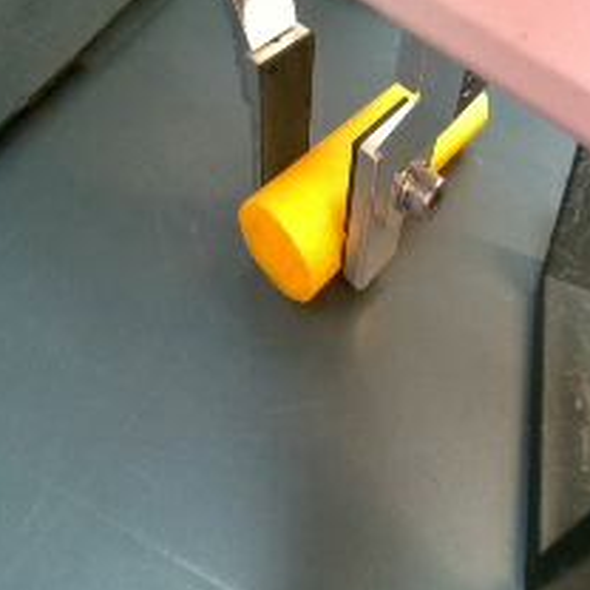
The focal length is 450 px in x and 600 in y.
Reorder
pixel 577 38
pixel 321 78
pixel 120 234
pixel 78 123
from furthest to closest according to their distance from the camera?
pixel 321 78 → pixel 78 123 → pixel 120 234 → pixel 577 38

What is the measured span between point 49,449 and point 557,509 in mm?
131

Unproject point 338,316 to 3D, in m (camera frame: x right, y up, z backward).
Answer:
(0.014, -0.005, -0.143)

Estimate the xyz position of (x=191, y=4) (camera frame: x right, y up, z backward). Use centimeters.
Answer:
(-5.7, 11.9, -24.3)

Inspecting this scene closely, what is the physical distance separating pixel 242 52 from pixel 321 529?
0.327 ft

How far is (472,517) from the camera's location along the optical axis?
11.3 cm

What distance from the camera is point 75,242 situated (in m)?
0.15

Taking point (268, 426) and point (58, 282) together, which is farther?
point (58, 282)

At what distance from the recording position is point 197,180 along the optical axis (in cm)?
17.3

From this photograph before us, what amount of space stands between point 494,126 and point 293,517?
157mm

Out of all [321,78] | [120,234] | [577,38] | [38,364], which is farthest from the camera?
[321,78]

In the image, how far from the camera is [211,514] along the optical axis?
0.11m

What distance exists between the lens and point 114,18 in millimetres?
220

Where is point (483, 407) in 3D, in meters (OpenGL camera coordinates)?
(0.055, -0.024, -0.128)

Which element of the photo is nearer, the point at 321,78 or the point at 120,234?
the point at 120,234

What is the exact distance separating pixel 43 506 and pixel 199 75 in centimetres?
15.4

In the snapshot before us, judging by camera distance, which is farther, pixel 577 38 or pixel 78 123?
pixel 78 123

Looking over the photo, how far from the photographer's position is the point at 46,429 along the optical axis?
4.76 inches

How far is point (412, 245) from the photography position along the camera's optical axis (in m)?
0.16

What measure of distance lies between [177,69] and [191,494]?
15.6 cm

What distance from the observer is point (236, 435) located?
0.401 feet

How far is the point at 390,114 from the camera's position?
109 millimetres

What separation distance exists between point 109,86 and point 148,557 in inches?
6.33
